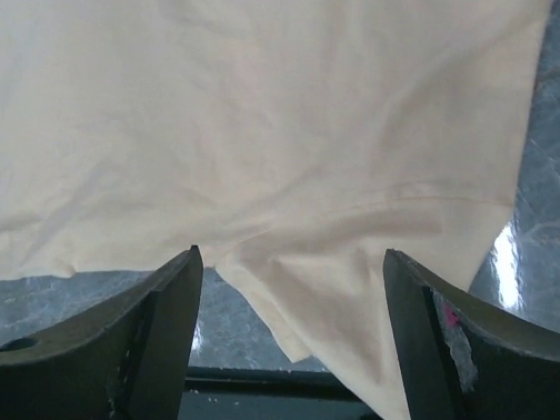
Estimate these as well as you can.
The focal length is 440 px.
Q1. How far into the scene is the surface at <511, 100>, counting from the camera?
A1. 10.1 inches

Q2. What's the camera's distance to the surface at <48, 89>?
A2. 15.3 inches

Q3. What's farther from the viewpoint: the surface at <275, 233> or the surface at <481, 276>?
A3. the surface at <275, 233>

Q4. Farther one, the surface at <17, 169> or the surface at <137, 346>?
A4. the surface at <17, 169>

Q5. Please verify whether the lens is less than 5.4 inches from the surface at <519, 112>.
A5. no

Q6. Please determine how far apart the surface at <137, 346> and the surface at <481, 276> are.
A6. 9.9 inches

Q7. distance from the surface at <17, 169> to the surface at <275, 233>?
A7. 10.6 inches

